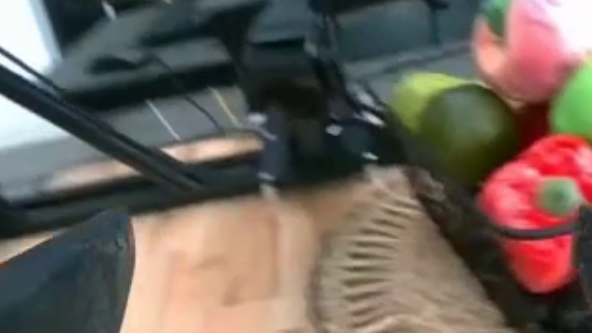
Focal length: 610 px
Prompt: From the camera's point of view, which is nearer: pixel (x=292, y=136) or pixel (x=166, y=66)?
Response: pixel (x=292, y=136)

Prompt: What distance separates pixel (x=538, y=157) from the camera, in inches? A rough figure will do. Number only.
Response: 12

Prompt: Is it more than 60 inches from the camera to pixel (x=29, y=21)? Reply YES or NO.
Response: YES.

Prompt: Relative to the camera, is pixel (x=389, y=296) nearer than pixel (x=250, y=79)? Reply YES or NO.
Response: YES.

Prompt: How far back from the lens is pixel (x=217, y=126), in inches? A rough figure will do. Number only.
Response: 34

